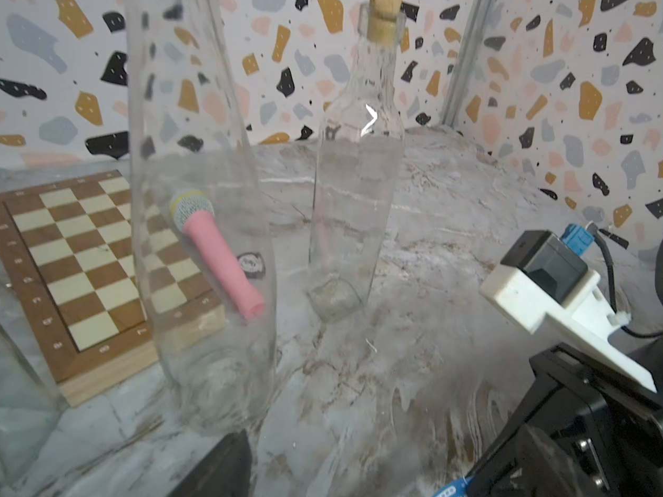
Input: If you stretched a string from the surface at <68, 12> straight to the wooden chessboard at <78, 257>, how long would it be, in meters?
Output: 0.28 meters
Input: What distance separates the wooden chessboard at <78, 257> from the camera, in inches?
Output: 14 inches
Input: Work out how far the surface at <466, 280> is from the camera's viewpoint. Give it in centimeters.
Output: 43 centimeters
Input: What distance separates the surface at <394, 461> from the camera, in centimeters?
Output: 28 centimeters
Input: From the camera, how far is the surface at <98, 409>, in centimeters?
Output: 29 centimeters
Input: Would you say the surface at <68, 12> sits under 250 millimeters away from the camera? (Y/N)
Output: N
